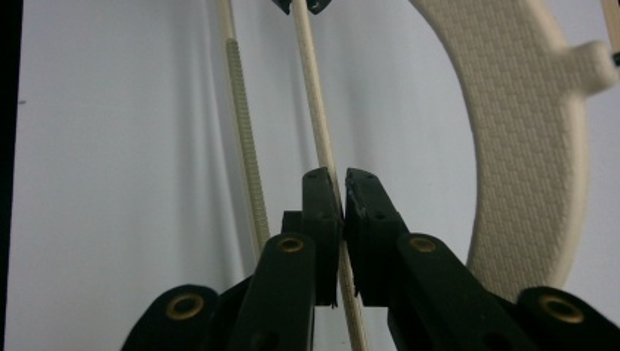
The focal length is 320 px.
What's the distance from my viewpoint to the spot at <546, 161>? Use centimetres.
7.8 cm
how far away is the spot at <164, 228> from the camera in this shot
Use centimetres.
14.2 cm
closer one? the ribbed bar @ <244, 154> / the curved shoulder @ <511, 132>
The curved shoulder
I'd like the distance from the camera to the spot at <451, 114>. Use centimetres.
22.6 cm
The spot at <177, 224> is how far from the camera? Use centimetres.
14.5 cm
